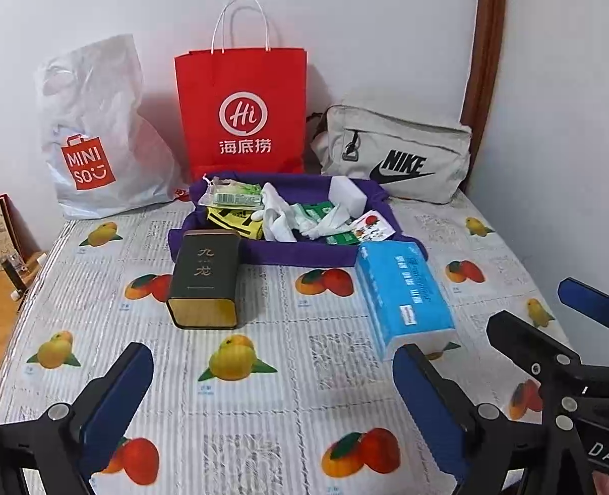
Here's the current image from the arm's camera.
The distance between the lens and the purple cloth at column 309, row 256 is 17.6 inches.
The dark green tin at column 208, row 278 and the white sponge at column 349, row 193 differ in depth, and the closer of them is the dark green tin.
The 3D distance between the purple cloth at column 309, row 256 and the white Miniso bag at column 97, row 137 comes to 15.0 inches.
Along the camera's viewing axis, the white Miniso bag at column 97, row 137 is 15.1 inches out.
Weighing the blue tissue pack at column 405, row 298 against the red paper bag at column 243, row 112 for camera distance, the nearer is the blue tissue pack.
